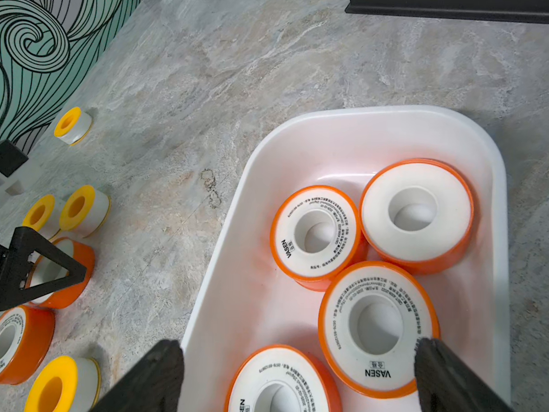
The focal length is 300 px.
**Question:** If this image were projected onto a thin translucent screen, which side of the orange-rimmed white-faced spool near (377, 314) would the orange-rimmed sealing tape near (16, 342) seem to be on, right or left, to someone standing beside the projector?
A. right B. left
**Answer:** B

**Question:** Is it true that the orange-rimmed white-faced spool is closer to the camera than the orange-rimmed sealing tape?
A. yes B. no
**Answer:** A

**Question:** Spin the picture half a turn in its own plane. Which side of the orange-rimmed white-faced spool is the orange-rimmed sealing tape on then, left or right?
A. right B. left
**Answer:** A

